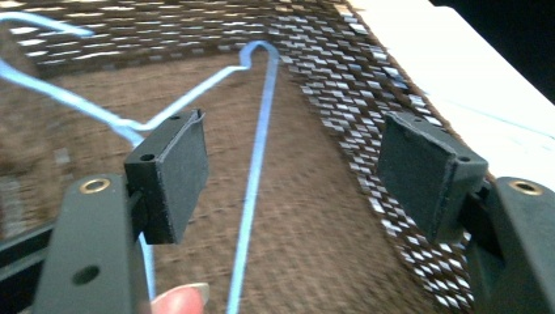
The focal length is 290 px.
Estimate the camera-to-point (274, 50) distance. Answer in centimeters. 36.2 cm
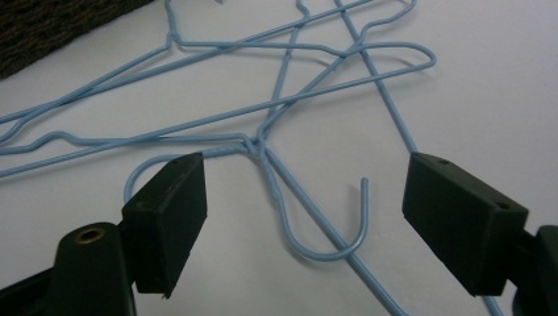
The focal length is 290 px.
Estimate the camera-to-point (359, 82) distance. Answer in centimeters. 23.1 cm
